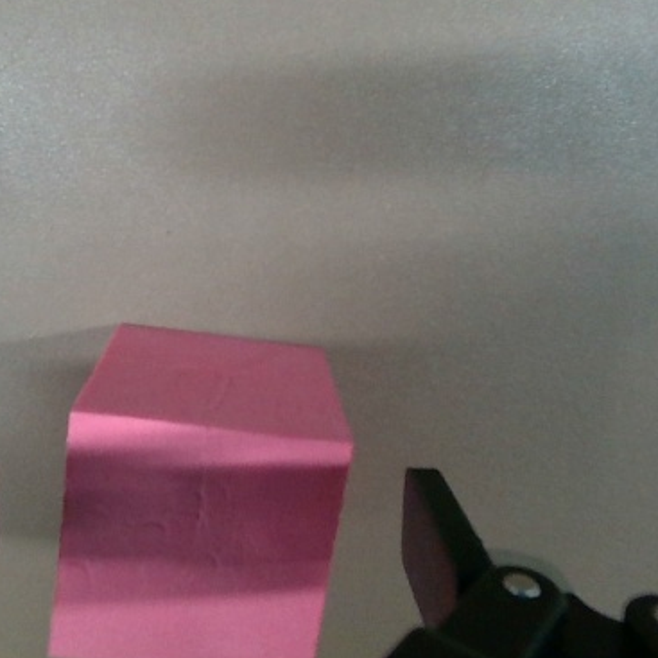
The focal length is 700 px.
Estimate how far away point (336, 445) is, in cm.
14.5
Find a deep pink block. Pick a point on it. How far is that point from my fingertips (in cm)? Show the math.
Where the fingertips would meet: pixel (200, 503), depth ≈ 16.4 cm
Deep pink block: pixel (208, 440), depth ≈ 14.5 cm
Forward = object depth − fingertip depth = 14.5 − 16.4 = -1.9 cm
Right of the fingertips ≈ 0.3 cm
Down from the fingertips ≈ -2.1 cm
Distance = √(forward² + right² + down²) = √((-1.9)² + 0.3² + (-2.1)²) = 2.8 cm
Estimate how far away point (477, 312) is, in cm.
20.2
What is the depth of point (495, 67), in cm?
19.0
